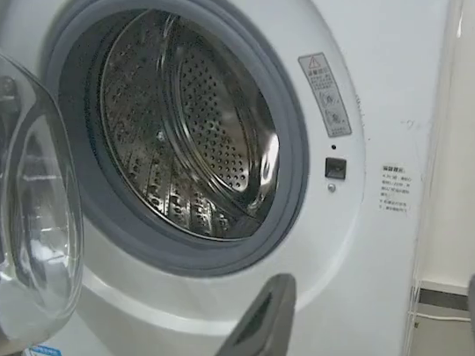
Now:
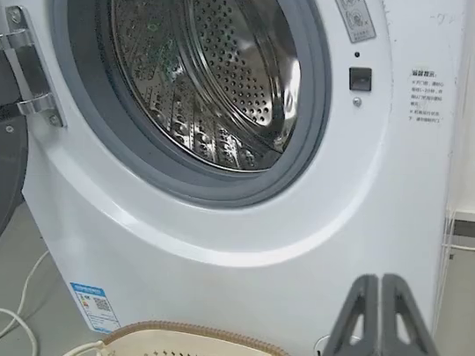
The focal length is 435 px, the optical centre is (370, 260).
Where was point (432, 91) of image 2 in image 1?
[400, 185]
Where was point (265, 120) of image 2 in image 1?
[241, 186]
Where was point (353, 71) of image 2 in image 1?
[329, 161]
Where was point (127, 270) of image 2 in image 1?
[88, 332]
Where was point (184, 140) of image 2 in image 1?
[159, 203]
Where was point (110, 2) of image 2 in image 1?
[101, 77]
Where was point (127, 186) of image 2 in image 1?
[99, 249]
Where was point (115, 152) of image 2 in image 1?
[90, 216]
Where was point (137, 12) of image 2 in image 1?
[126, 86]
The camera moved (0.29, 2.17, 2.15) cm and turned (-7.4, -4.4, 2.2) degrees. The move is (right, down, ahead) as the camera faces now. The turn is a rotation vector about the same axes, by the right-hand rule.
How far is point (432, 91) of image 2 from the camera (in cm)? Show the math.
In image 1: (400, 185)
Lens distortion: small
Corrected for the turn = (400, 185) rotated by (7.4, 4.4, -2.2) degrees = (431, 123)
Disparity in y = 123 - 91 = 32 px
Pixels from centre = 123 - 260 = -137 px
Depth = (focal length * move down - pixels from centre * move ahead) / disparity = (435 * 2.17 - (-137) * 2.15) / 32 = (943.95 - (-294.55)) / 32 = 1238.5 / 32 = 38.7 cm
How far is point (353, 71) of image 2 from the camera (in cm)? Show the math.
In image 1: (329, 161)
Lens distortion: small
Corrected for the turn = (329, 161) rotated by (7.4, 4.4, -2.2) degrees = (357, 101)
Disparity in y = 101 - 71 = 30 px
Pixels from centre = 101 - 260 = -159 px
Depth = (focal length * move down - pixels from centre * move ahead) / disparity = (435 * 2.17 - (-159) * 2.15) / 30 = (943.95 - (-341.85)) / 30 = 1285.8 / 30 = 42.9 cm
